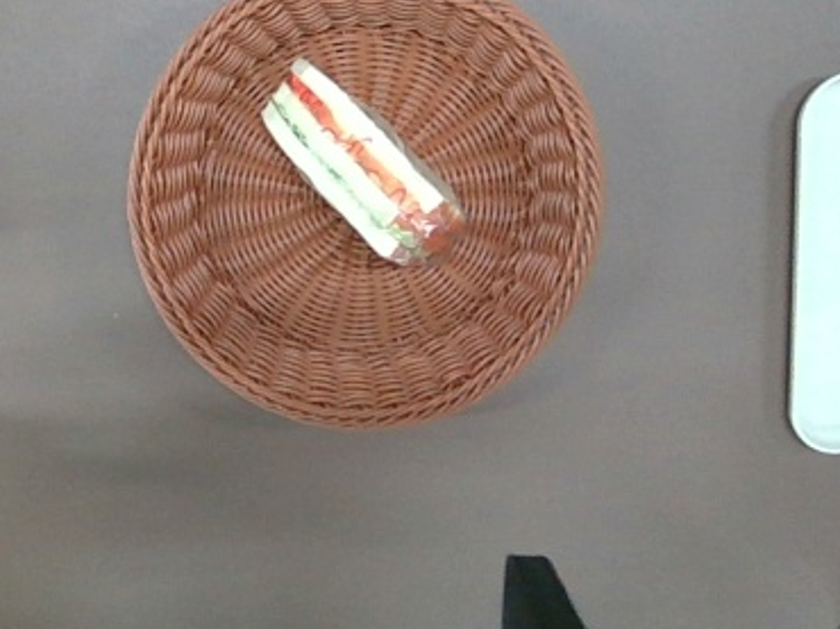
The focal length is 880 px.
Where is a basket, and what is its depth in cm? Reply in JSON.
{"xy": [328, 332], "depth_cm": 60.5}
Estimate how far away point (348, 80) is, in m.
0.568
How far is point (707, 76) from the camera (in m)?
0.582
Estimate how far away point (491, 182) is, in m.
0.583
